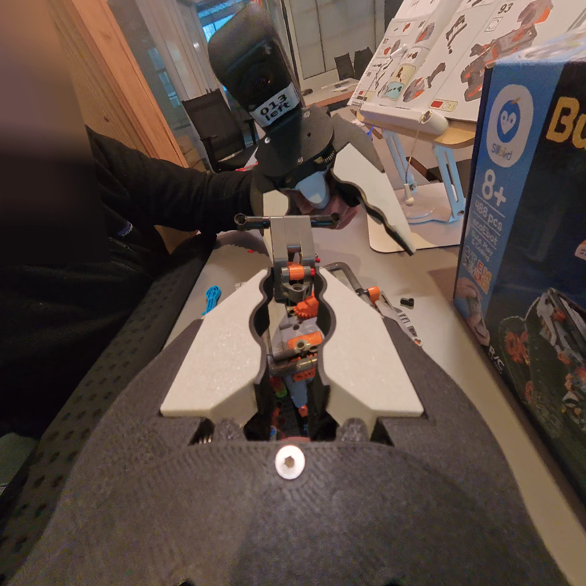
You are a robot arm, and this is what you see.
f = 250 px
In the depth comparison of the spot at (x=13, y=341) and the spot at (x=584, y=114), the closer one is the spot at (x=584, y=114).
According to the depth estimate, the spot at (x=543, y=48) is 138 millimetres from the camera.
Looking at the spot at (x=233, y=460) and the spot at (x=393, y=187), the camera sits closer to the spot at (x=233, y=460).
